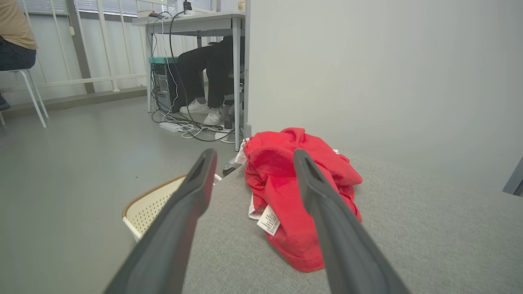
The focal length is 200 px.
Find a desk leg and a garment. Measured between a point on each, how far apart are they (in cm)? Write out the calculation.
Desk leg: at (237, 30), depth ≈ 103.3 cm
Garment: at (211, 57), depth ≈ 149.3 cm
Offset in the image plane ≈ 25.2 cm
Depth offset = 149.3 − 103.3 = 46.0 cm
Total distance = √(offset in the image plane² + depth offset²) = √(25.2² + 46.0²) = 52.5 cm
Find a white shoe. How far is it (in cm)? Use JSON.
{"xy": [198, 108], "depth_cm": 186.5}
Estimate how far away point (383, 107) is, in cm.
68.2
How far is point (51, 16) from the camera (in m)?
1.750
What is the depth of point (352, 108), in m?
0.739
